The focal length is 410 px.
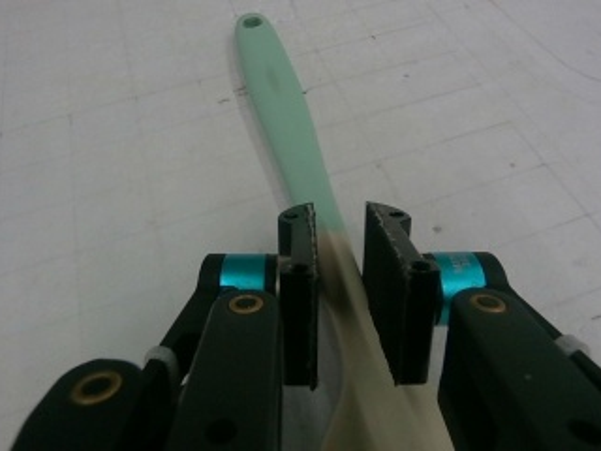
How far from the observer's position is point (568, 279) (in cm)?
10.9

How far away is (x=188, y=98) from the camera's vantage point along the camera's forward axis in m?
0.15

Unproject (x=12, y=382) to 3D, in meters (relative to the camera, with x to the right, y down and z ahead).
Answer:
(-0.075, 0.041, 0.104)

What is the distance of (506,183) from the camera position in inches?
4.96

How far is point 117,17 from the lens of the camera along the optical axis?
17.8 cm

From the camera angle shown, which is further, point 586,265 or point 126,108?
point 126,108

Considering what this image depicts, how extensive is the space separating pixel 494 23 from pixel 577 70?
3.7 centimetres

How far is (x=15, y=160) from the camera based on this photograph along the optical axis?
5.54 inches

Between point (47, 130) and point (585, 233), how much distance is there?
0.18 m

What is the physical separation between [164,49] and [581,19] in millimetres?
171

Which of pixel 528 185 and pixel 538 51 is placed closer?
pixel 528 185

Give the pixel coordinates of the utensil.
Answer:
(286, 104)

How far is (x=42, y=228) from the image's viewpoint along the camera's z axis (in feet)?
0.41

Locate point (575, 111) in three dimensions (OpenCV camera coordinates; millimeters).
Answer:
(95, -39, 140)

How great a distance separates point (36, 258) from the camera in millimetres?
122

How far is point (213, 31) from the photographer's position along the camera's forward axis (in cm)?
17.3

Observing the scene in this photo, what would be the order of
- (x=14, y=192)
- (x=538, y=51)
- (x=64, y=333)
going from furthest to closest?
(x=538, y=51) > (x=14, y=192) > (x=64, y=333)

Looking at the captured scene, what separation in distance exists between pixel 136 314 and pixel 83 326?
1.5 centimetres
